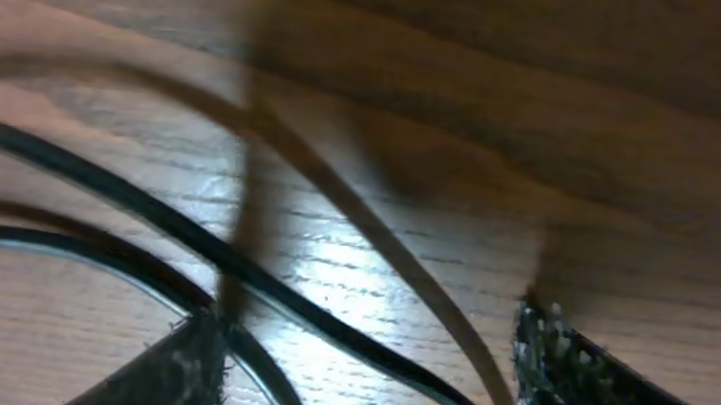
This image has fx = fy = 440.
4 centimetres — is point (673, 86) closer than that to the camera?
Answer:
No
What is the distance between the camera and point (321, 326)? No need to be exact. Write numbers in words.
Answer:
Ten centimetres
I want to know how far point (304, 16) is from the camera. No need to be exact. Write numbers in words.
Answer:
Seven centimetres
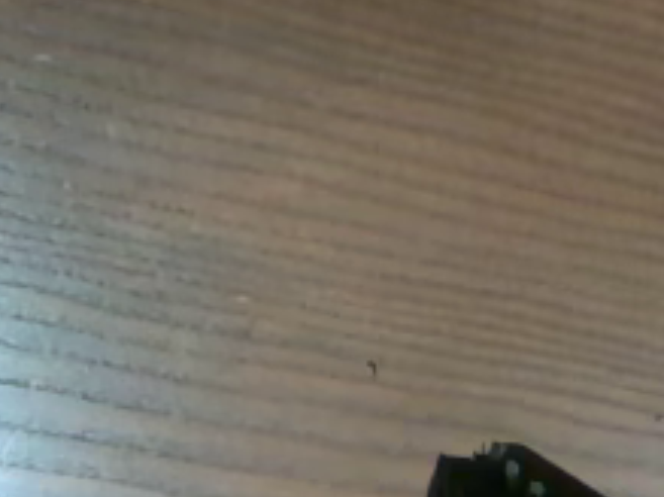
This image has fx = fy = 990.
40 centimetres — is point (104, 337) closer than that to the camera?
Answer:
Yes
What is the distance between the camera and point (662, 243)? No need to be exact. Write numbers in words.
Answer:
Twenty-two centimetres
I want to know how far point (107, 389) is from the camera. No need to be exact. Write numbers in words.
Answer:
Eighteen centimetres
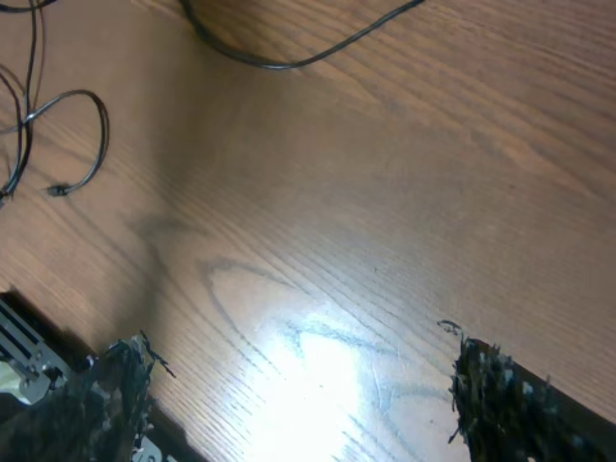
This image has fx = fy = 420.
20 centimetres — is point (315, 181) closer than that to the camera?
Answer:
No
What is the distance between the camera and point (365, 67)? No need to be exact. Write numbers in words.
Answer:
Thirty-eight centimetres
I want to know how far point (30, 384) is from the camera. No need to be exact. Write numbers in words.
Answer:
Forty-six centimetres
